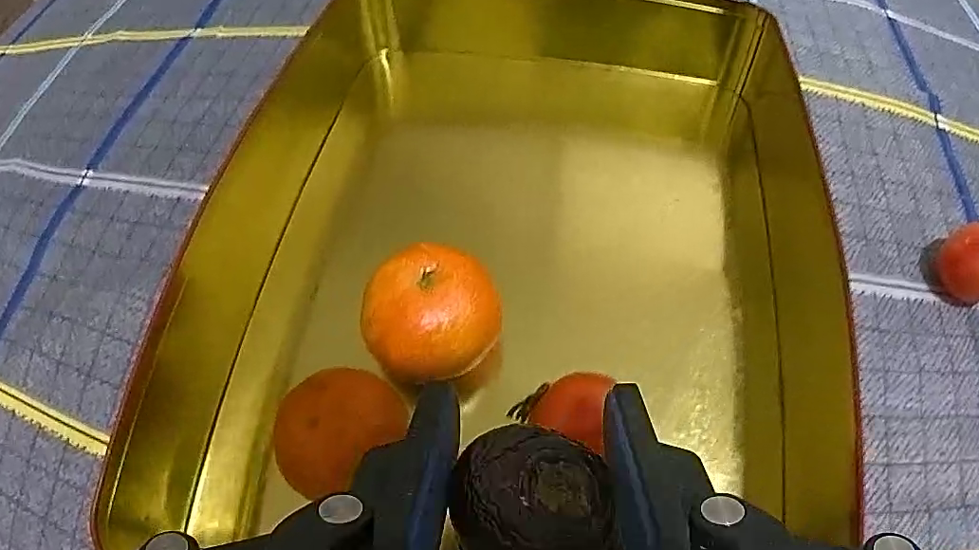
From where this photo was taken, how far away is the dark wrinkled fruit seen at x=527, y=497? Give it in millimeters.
about 98 mm
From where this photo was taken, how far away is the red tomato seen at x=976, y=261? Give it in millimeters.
about 173 mm
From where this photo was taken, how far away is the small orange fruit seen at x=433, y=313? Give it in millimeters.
about 151 mm
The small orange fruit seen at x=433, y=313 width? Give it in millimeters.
about 39 mm
